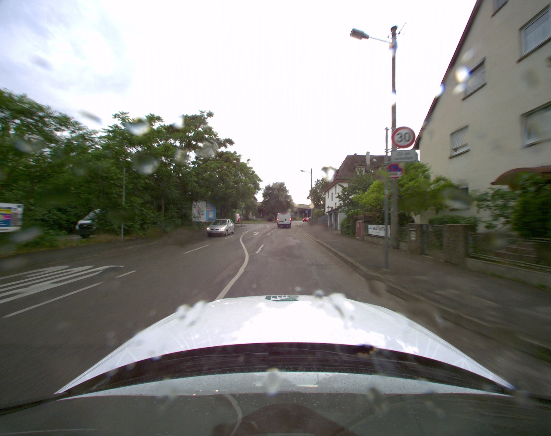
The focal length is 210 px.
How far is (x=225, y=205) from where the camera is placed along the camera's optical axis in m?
32.2

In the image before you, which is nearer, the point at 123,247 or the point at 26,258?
the point at 26,258

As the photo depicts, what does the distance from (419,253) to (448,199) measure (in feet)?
18.0

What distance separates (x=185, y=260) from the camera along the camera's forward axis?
7662mm

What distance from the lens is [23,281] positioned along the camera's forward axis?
5.07 metres

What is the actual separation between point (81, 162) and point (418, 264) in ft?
52.2

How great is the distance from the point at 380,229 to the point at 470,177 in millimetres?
4606

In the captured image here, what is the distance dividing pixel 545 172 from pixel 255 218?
72.1 m

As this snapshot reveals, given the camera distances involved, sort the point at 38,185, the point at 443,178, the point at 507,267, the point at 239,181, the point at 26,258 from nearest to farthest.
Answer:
1. the point at 507,267
2. the point at 26,258
3. the point at 38,185
4. the point at 443,178
5. the point at 239,181

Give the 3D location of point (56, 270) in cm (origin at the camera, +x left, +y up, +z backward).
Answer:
(670, -159, -620)

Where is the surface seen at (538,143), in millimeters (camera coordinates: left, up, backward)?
(-8960, 2489, -7141)

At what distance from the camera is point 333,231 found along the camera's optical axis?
20.9 m

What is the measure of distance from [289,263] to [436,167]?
36.0 ft

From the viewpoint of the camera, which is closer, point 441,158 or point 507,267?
point 507,267

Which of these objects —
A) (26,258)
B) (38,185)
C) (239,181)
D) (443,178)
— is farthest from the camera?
(239,181)

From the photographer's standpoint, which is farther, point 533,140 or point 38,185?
point 38,185

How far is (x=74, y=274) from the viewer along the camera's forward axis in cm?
562

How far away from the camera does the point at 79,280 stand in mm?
5157

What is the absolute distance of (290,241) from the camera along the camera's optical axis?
43.0ft

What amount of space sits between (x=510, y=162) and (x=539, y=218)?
5.48m

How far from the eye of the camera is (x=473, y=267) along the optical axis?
5.49m

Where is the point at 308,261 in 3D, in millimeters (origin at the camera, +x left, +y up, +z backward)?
(-1006, -1529, -7070)

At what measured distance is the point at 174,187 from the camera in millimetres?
16662
